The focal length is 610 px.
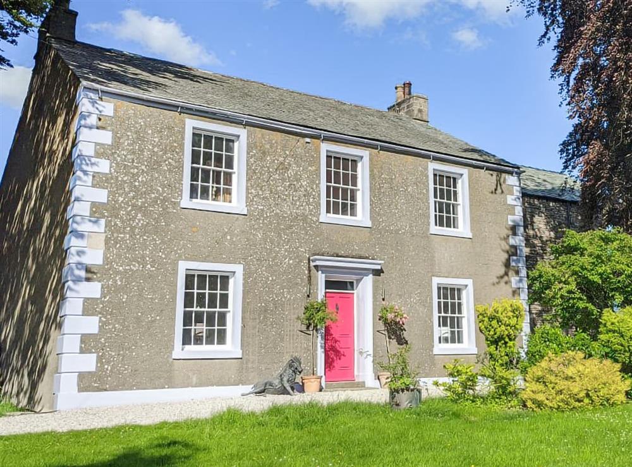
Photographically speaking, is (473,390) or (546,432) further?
(473,390)

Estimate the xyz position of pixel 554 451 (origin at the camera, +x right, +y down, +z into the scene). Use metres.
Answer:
(2.89, 2.64, 7.42)

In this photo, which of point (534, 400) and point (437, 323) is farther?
point (437, 323)

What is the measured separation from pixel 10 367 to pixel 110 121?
683cm

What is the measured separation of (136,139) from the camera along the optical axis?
43.3 ft

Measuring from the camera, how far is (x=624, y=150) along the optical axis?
1759 cm

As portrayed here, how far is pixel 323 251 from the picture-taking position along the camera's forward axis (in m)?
15.1

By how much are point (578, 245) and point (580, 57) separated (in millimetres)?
5704

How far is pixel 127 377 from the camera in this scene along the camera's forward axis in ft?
39.9

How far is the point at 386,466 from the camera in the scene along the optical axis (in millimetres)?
6922

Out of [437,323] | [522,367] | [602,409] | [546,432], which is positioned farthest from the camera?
[437,323]

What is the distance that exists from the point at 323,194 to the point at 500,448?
889cm

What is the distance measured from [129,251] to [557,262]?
33.8 feet

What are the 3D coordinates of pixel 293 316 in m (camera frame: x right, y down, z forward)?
(-0.53, 1.94, 14.35)

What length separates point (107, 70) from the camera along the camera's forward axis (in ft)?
48.5

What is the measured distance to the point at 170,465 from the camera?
23.1 ft

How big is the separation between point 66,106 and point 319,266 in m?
6.97

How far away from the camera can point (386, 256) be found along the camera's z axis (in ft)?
52.2

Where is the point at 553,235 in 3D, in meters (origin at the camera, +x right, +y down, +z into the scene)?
(8.55, 0.07, 22.00)

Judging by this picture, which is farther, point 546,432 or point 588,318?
point 588,318

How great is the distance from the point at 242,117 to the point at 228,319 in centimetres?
471

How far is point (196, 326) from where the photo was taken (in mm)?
13250

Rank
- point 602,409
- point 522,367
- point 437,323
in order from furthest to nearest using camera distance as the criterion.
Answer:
point 437,323
point 522,367
point 602,409
